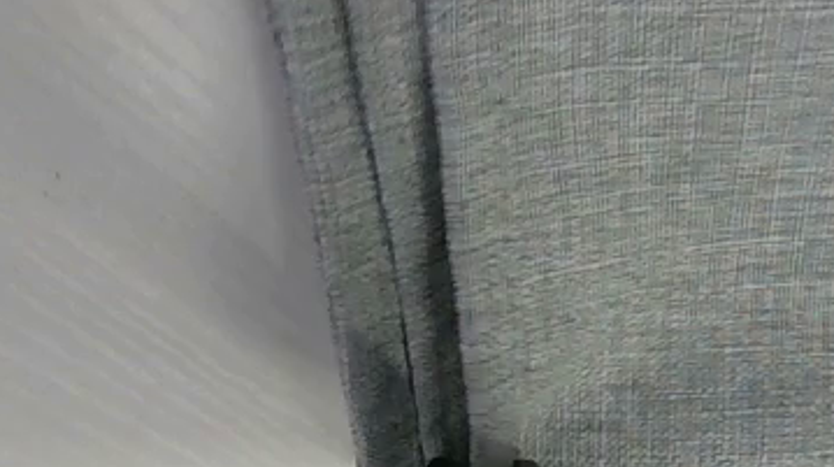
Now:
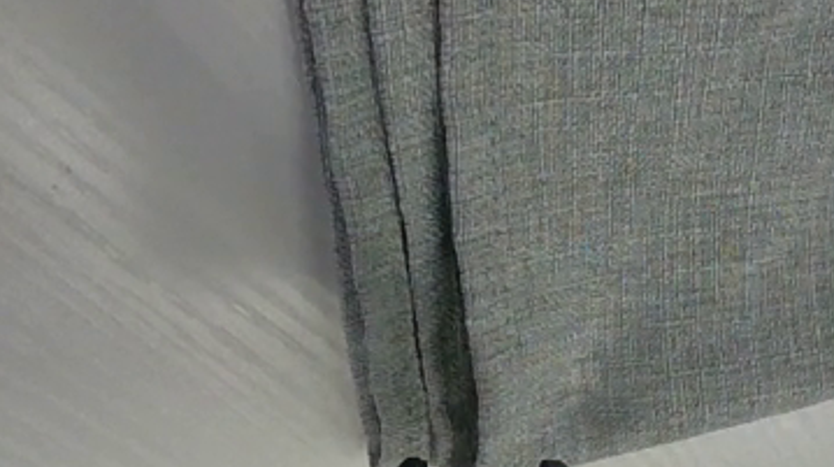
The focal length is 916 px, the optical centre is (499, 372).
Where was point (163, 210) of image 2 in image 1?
[151, 223]
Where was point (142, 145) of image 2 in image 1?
[123, 154]
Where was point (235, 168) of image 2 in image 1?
[227, 180]
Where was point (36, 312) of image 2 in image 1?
[26, 324]
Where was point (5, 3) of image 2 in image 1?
out of view
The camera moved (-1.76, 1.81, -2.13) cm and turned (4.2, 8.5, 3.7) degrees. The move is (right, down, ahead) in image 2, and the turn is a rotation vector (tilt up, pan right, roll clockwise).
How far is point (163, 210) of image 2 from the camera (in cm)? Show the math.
Same point in image 1: (151, 223)
Lens distortion: small
Corrected for the turn = (151, 223) rotated by (-4.2, -8.5, -3.7) degrees = (-19, 312)
Shift in x = -19 - 163 = -182 px
Pixels from centre = -19 - 499 = -518 px
Depth = (focal length * move right - pixels from centre * move ahead) / shift = (916 * (-1.76) - (-518) * (-2.13)) / (-182) = (-1612.16 - 1103.34) / (-182) = -2715.5 / (-182) = 14.9 cm
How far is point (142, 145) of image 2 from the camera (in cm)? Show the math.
Same point in image 1: (123, 154)
Lens distortion: small
Corrected for the turn = (123, 154) rotated by (-4.2, -8.5, -3.7) degrees = (-53, 241)
Shift in x = -53 - 142 = -195 px
Pixels from centre = -53 - 499 = -552 px
Depth = (focal length * move right - pixels from centre * move ahead) / shift = (916 * (-1.76) - (-552) * (-2.13)) / (-195) = (-1612.16 - 1175.76) / (-195) = -2787.92 / (-195) = 14.3 cm
